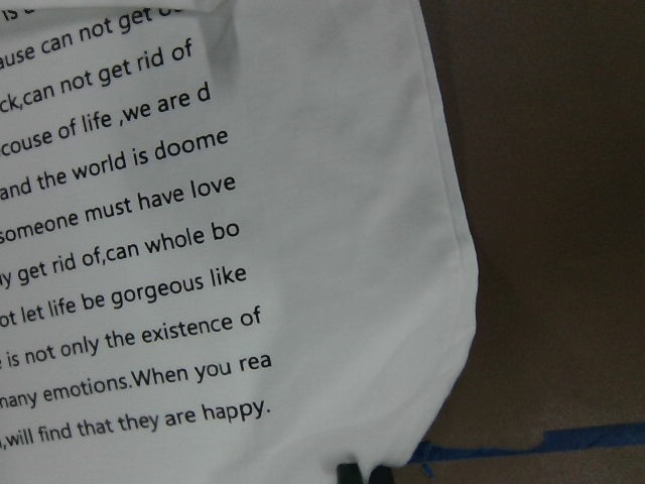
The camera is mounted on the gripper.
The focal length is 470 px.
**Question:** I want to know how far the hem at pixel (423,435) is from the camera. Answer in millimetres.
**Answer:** 213 mm

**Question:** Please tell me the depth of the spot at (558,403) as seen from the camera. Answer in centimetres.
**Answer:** 21.2 cm

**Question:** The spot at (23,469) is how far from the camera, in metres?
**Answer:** 0.263 m

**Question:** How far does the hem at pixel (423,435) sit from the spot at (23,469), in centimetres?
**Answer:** 22.6 cm

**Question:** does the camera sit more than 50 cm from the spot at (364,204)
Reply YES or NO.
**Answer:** NO

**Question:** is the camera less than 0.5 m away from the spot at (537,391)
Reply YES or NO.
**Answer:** YES

